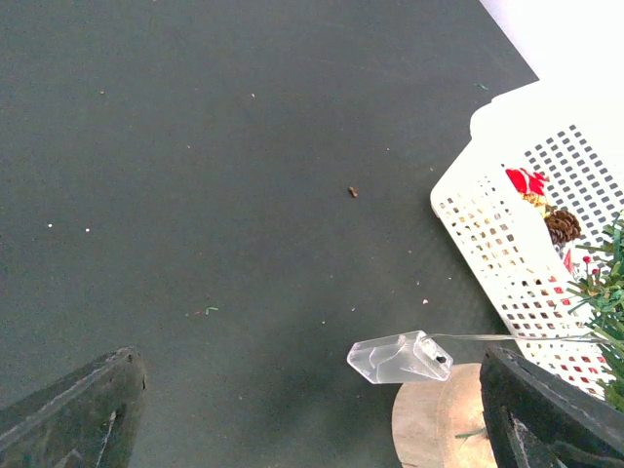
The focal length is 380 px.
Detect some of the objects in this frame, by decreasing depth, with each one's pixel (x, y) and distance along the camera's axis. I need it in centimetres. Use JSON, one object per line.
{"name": "red ribbon", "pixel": [525, 181], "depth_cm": 46.6}
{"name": "white plastic basket", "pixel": [571, 135], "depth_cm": 45.5}
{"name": "brown pine cone", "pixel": [563, 225], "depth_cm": 43.8}
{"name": "round wooden stand", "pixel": [428, 416], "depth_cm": 26.0}

